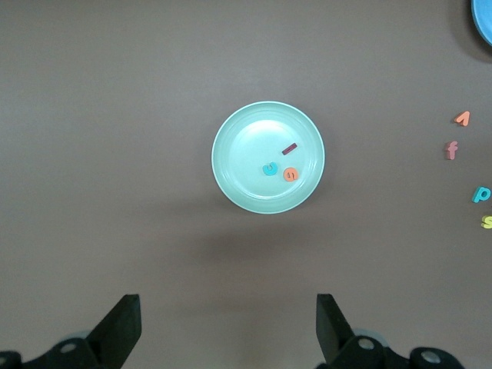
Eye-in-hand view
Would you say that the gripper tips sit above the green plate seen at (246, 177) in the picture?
No.
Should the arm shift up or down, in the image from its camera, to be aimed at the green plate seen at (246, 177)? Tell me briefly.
Up, in the image.
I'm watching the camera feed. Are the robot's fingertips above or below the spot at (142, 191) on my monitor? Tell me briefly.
In the image, the robot's fingertips are below the spot at (142, 191).
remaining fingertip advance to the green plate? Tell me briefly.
39 cm forward.
